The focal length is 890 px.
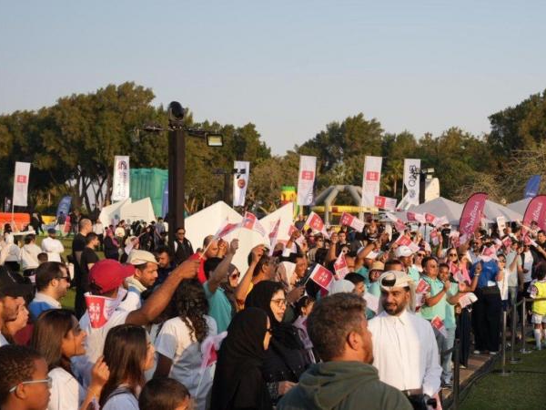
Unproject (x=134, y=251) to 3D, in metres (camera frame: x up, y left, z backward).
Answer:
(-0.43, 1.29, -8.26)

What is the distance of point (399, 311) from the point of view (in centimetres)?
631

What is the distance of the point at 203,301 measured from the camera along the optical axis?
627cm

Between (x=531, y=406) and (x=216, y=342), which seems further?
(x=531, y=406)

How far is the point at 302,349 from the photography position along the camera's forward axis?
21.0 feet

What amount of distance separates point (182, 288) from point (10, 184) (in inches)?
3029

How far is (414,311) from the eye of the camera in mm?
8906

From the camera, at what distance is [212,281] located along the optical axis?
7.54 m

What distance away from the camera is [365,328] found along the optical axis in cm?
369

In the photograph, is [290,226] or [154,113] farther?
[154,113]

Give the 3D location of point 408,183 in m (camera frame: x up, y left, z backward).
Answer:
(0.94, -5.96, -39.41)

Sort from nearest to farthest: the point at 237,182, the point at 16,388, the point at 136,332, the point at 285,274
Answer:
the point at 16,388 < the point at 136,332 < the point at 285,274 < the point at 237,182

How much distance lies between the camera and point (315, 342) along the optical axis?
12.1ft

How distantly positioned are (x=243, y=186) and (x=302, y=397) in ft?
139

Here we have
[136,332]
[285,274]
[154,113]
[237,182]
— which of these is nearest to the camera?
[136,332]

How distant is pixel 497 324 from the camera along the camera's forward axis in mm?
16490

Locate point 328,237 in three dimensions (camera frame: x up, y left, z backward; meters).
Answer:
(-0.81, -1.38, -22.38)

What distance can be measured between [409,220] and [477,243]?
9463 mm

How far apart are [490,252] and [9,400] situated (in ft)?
43.3

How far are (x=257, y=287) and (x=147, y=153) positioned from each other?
68792mm

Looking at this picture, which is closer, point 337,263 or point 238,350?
point 238,350

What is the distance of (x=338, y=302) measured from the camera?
3751 millimetres

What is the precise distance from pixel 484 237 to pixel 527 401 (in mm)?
13527
